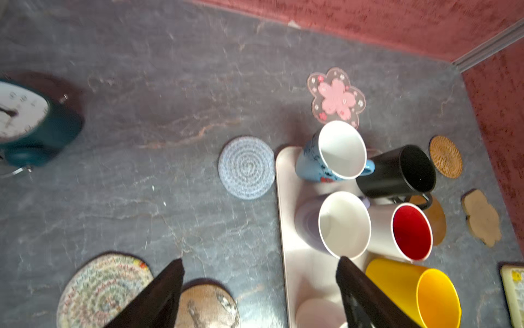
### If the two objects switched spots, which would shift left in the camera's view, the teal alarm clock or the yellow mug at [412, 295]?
the yellow mug

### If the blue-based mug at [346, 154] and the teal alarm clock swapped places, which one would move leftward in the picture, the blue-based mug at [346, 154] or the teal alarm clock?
the blue-based mug

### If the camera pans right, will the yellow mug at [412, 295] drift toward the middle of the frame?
yes

